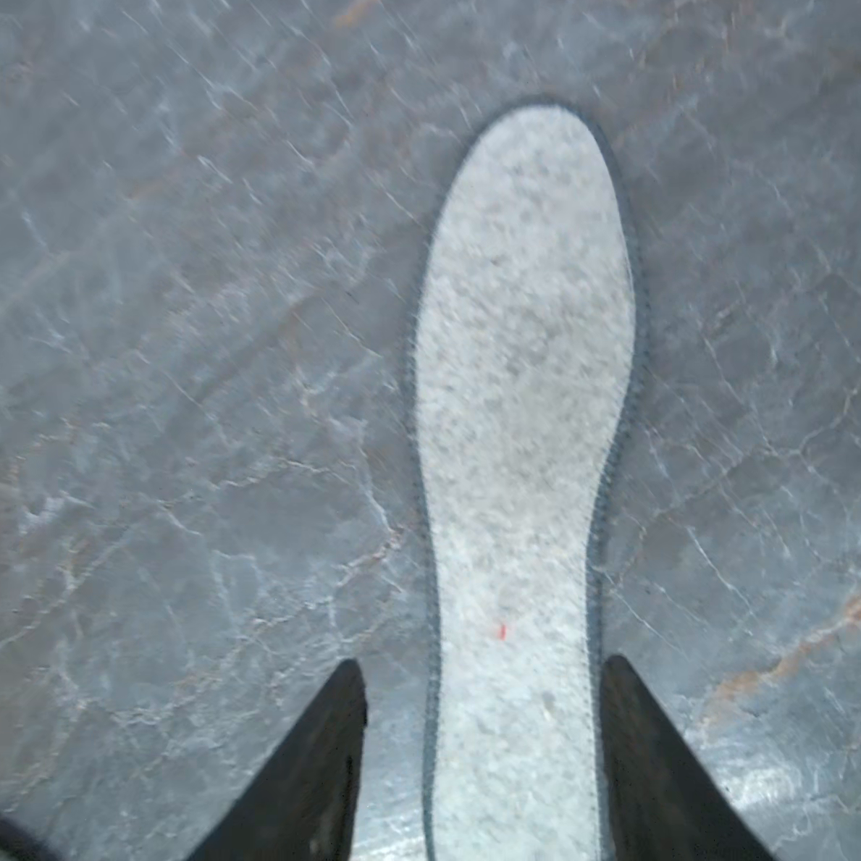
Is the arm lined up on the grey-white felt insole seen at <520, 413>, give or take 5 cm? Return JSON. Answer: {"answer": true}
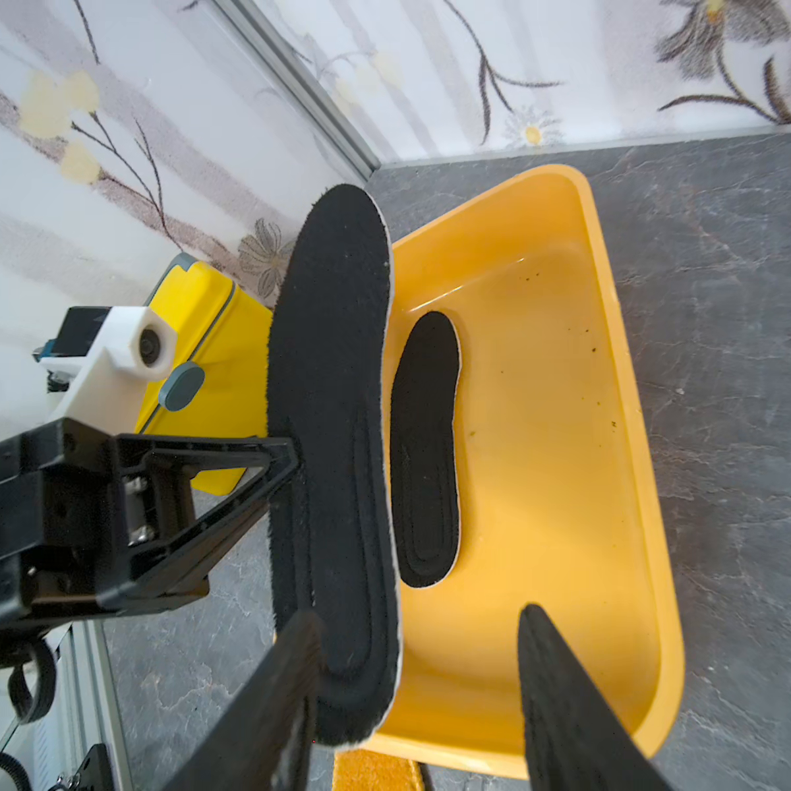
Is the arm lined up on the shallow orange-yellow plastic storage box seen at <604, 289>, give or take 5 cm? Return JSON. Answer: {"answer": false}
